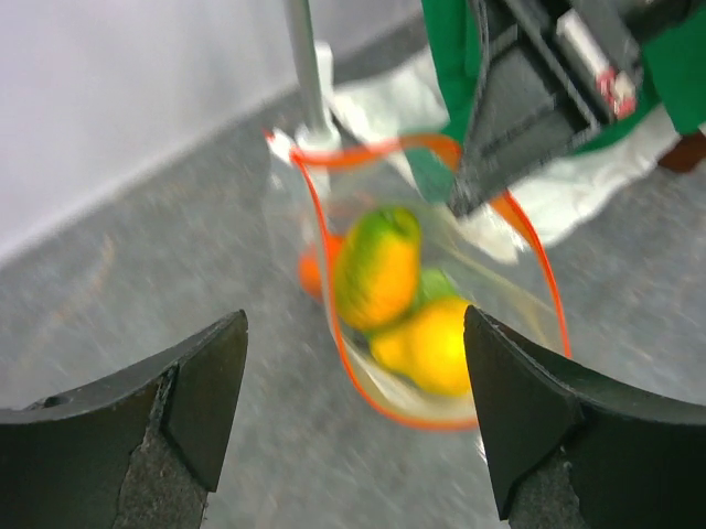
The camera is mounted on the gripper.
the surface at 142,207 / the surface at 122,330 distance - 16.3 centimeters
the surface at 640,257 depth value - 48.1 centimeters
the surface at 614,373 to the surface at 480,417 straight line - 36.9 centimeters
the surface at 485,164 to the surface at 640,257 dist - 36.0 centimeters
